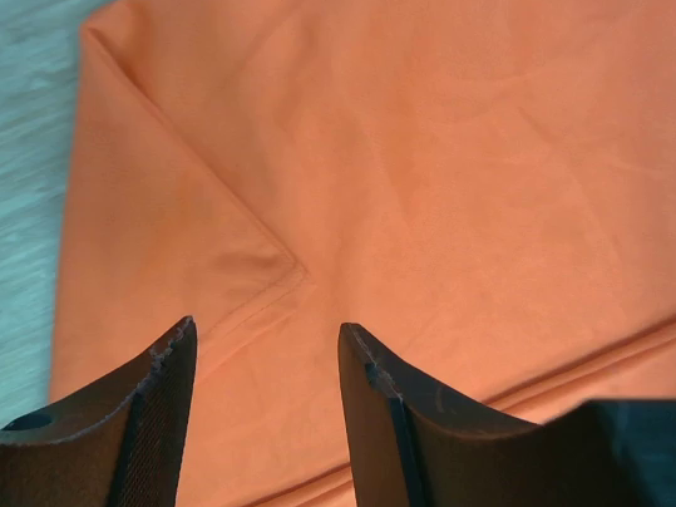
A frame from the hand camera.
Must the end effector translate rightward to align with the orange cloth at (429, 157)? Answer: yes
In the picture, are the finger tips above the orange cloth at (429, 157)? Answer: No.
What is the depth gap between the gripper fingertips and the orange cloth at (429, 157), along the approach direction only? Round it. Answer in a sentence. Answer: The approach depth from the fingertips to the orange cloth at (429, 157) is about 9 centimeters.
